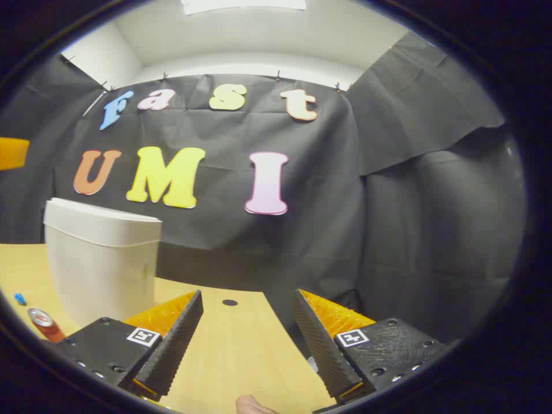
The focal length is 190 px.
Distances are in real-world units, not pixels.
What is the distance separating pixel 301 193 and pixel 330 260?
0.338 m

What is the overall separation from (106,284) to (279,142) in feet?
2.712

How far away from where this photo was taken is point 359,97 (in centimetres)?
78.4

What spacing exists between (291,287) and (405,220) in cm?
53.2

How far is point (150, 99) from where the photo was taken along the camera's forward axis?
73.9 centimetres

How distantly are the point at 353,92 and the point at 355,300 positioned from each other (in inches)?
48.91

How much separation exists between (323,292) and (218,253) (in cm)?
47.4

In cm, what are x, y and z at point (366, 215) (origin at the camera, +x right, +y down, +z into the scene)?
(39.5, 3.7, 72.9)

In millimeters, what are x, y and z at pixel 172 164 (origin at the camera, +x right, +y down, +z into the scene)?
(-447, -219, 701)

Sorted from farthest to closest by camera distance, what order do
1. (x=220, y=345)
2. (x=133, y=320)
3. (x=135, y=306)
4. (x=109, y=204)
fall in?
(x=109, y=204) > (x=220, y=345) > (x=135, y=306) > (x=133, y=320)

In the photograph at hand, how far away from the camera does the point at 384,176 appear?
25.76 inches

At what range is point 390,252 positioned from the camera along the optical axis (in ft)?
1.865

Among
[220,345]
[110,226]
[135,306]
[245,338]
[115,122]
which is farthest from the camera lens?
[115,122]

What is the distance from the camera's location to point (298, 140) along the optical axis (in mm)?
795

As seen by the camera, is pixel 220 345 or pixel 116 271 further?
pixel 220 345

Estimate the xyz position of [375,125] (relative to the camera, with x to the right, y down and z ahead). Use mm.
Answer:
(485, -435, 693)

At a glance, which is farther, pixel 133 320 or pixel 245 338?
pixel 245 338

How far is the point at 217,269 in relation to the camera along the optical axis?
2.182ft

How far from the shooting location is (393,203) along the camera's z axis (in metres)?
0.599

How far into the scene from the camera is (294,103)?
2.760 ft

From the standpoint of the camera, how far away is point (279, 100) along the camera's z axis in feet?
2.789

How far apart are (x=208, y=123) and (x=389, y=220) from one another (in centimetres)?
93.5

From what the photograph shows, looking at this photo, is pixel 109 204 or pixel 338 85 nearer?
pixel 109 204
